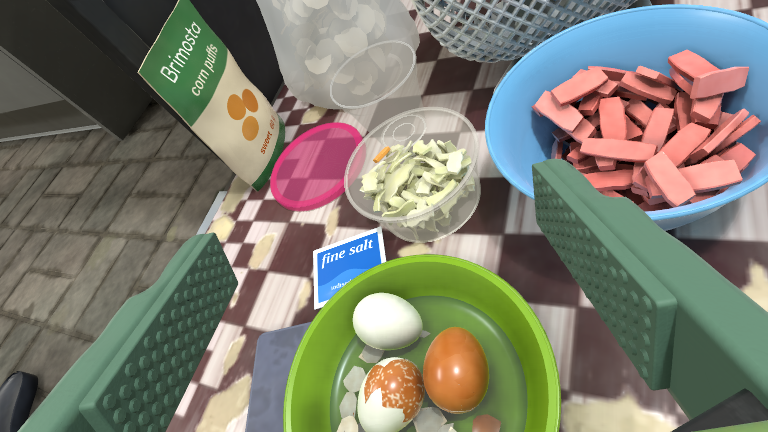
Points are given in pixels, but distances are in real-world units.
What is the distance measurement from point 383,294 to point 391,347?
0.040 meters

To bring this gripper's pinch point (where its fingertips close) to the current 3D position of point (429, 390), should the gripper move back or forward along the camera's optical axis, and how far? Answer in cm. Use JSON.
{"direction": "forward", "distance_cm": 13.8}

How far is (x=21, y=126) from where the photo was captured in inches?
56.50

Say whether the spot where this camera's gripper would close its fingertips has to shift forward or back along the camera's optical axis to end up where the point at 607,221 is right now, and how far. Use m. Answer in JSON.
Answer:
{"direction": "back", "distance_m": 0.048}

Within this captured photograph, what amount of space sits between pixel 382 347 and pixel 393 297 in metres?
0.038

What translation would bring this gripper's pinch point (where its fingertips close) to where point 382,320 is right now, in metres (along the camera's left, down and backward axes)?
(-0.002, 0.073, -0.174)

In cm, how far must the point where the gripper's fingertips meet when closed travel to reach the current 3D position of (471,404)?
18.4

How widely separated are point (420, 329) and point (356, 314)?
0.163 ft

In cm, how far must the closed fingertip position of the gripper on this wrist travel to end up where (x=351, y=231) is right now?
30.3

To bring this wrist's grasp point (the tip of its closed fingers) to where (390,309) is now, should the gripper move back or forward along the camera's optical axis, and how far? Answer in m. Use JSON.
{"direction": "forward", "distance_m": 0.177}

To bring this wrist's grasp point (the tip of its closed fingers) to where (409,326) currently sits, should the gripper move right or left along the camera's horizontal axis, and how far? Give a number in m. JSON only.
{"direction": "right", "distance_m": 0.022}

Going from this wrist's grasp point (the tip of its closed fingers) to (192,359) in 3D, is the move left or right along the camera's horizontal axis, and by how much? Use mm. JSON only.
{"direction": "left", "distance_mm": 49}

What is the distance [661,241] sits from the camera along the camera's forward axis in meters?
0.087

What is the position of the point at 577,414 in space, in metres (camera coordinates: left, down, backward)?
(-0.125, 0.128, -0.281)

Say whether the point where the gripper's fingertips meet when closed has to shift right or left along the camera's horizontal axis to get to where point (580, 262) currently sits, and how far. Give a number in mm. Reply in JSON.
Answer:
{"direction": "right", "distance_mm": 51}

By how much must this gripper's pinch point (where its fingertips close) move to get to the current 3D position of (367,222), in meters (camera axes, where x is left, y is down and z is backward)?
(0.014, 0.003, -0.299)

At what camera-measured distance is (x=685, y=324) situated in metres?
0.073

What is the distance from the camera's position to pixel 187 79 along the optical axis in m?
0.453

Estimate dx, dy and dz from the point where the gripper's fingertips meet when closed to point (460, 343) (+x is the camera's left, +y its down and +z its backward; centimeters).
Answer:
(-5.3, 8.0, -14.2)

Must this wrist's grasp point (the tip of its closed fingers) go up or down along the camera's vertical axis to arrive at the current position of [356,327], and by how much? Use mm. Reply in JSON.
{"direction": "down", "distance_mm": 81}
